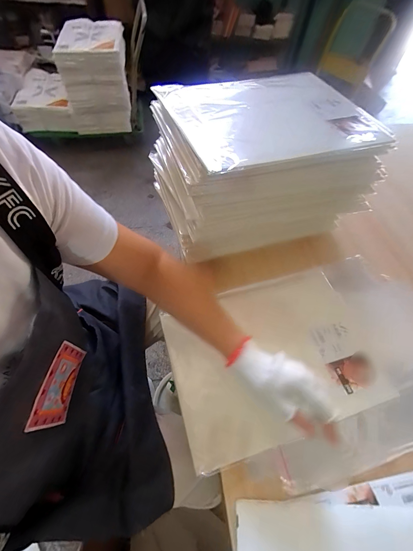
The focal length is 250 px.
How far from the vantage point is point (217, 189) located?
39.2 cm

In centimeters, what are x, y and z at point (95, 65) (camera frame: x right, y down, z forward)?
(-59.0, -111.5, 133.6)

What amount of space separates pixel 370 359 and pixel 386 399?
0.225 feet

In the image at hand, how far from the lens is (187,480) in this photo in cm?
42.3

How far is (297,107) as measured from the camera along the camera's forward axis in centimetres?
49.0

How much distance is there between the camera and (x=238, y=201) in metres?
0.425

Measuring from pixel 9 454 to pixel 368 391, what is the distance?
0.504 metres

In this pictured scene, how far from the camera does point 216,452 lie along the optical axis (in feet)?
1.261

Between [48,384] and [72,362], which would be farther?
[72,362]

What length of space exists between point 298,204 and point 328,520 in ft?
1.593

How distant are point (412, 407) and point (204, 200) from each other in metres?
0.494

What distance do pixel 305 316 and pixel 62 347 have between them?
42.1 centimetres

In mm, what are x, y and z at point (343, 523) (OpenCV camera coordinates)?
(184, 334, 338)

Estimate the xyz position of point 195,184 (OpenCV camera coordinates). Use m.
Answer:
(-0.017, -0.137, 0.378)

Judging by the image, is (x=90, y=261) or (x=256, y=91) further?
(x=256, y=91)

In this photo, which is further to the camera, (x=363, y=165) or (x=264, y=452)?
(x=363, y=165)

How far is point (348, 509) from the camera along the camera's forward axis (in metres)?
0.347

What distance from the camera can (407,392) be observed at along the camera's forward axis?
439 millimetres

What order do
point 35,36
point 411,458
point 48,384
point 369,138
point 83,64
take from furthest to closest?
1. point 35,36
2. point 83,64
3. point 369,138
4. point 411,458
5. point 48,384

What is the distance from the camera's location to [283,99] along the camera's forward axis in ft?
1.624

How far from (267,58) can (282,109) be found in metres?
2.029

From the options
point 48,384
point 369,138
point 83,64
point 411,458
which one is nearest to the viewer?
point 48,384

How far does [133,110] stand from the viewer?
172.0 centimetres
